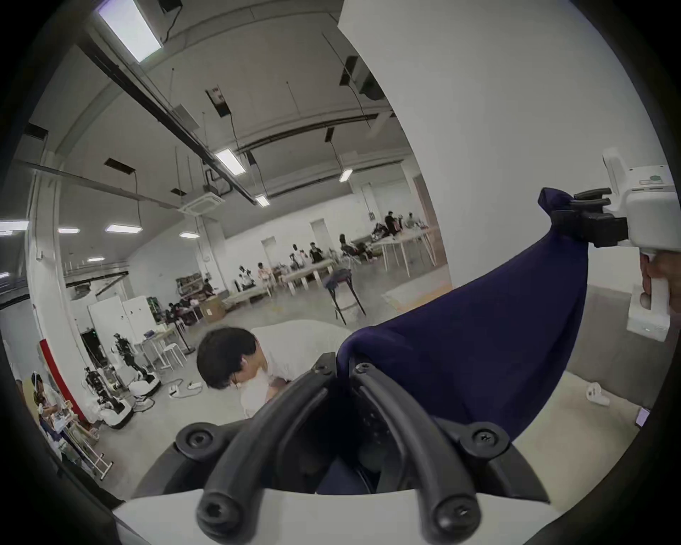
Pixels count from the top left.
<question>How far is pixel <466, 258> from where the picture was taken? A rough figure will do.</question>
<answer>Maybe 1.0 m.</answer>
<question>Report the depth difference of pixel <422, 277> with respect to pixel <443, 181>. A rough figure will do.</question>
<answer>2.6 m more distance.</answer>
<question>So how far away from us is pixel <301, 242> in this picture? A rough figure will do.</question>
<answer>7.6 m or so.</answer>
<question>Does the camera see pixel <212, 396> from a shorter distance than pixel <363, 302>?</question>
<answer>yep</answer>
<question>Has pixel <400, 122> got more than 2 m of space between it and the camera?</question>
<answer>nope</answer>
